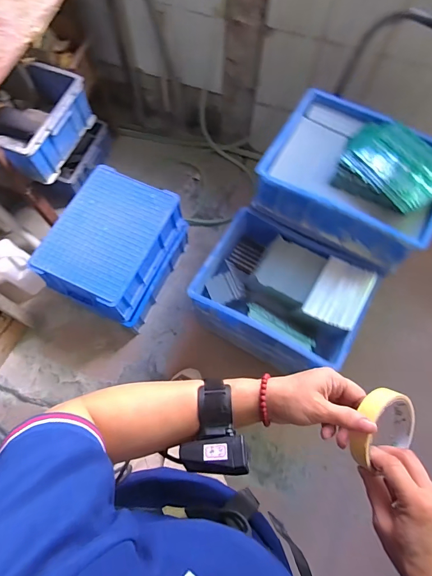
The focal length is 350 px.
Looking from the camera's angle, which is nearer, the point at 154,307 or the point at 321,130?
the point at 321,130

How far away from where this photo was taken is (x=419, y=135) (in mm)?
910

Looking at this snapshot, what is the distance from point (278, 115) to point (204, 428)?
139.2 centimetres

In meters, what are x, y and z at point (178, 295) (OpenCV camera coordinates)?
(-0.162, 0.030, 1.478)

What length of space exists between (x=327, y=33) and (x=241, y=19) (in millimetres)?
300

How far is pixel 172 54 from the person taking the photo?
134.3 cm

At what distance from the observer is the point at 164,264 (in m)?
1.328

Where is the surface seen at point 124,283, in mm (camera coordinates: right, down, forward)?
(-296, -14, 1114)

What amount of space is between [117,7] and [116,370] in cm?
132.9

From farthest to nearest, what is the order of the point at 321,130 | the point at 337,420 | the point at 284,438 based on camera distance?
the point at 284,438 > the point at 321,130 > the point at 337,420

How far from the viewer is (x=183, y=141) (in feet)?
5.518

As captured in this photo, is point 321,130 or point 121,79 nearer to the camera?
point 321,130

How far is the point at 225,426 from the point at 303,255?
801mm

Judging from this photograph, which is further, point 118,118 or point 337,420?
point 118,118

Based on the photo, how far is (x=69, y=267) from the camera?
1128 mm

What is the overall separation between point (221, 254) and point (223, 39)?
809mm

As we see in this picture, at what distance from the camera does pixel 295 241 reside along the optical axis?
107.5cm

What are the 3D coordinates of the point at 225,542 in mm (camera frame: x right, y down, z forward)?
(7, 195, 265)

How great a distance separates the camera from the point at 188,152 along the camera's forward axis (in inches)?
66.85

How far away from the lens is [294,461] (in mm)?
1274

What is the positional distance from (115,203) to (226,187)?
59.1cm

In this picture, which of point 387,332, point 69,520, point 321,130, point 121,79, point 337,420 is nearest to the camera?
point 69,520

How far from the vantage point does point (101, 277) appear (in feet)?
3.650
